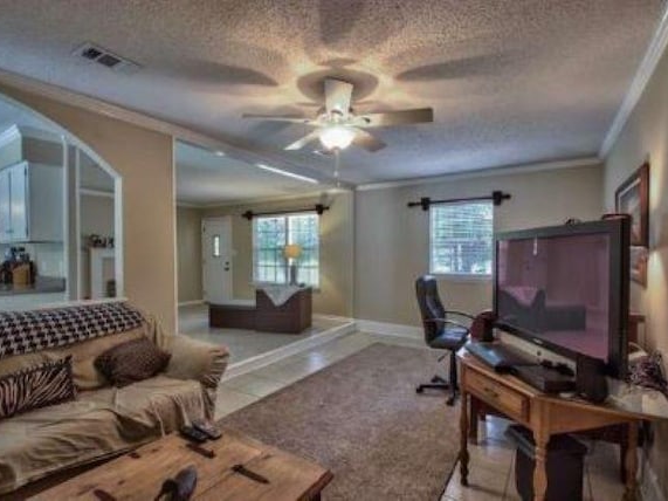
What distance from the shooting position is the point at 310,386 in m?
3.54

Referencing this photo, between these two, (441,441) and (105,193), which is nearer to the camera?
(441,441)

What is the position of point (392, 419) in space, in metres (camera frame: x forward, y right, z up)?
(2.91, 0.43, -1.26)

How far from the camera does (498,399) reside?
71.7 inches

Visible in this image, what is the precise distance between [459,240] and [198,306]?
5.46 meters

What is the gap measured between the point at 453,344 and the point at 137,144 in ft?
9.94

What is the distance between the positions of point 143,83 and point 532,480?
117 inches

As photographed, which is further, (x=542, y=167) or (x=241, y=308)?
(x=241, y=308)

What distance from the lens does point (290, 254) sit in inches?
258

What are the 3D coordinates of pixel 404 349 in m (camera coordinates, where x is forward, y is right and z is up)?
(4.91, 0.88, -1.24)

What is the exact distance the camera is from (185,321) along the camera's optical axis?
6376 millimetres

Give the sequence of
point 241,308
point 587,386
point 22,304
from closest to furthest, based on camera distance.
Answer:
point 587,386
point 22,304
point 241,308

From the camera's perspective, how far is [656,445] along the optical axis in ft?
6.53

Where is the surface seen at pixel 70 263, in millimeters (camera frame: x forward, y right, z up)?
(3264, -2253, -116)

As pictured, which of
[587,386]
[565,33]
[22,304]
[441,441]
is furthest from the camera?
[22,304]

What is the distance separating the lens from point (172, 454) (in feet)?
5.07

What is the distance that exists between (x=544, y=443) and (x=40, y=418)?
2272 millimetres

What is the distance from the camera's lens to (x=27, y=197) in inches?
137

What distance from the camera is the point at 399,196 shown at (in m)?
5.75

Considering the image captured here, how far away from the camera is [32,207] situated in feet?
11.5

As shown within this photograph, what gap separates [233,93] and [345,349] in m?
3.41

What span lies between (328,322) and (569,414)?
473cm

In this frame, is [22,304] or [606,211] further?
[606,211]
